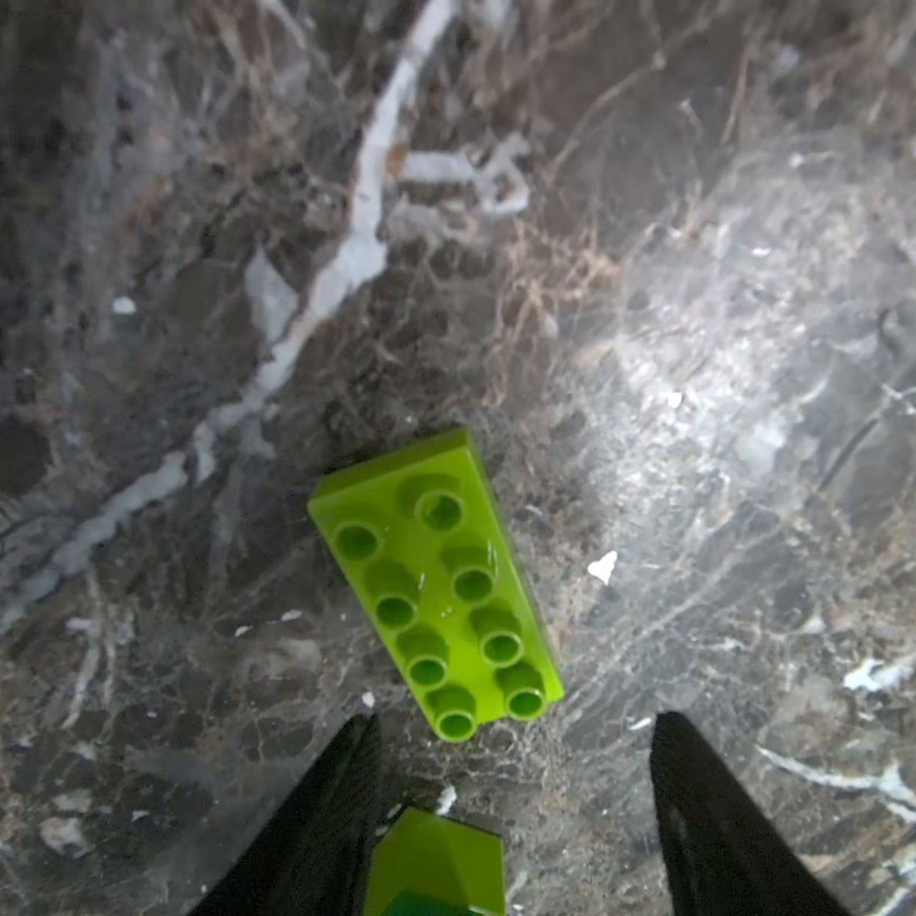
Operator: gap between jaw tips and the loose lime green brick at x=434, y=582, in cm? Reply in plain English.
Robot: My estimate: 3.0cm.
